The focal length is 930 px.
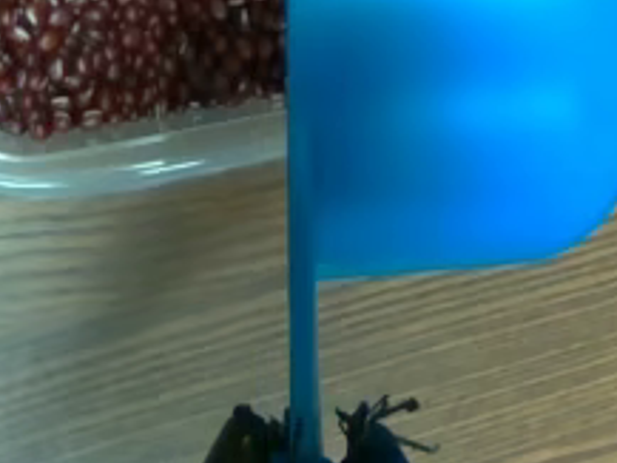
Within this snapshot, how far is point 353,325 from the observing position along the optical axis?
13.43 inches

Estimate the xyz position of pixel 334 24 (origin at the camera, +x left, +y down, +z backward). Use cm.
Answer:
(-0.3, -2.2, -9.4)

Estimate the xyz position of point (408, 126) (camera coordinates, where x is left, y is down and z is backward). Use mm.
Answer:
(-11, -11, -98)

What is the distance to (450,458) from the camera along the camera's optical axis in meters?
0.361

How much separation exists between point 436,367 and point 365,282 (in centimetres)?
4.5

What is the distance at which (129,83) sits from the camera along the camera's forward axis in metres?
0.272

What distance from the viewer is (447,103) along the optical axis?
0.097 metres

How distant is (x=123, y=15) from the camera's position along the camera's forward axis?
26.7cm

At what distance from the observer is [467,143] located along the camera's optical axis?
9.9 centimetres

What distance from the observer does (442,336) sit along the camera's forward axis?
0.351 m

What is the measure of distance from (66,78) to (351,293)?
131 millimetres

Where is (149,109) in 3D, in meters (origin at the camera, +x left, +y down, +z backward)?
(0.047, -0.037, -0.275)

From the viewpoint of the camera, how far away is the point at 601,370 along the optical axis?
37.0 cm

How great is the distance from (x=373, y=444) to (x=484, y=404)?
11.26 inches

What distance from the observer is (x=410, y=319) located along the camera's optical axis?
0.346 metres
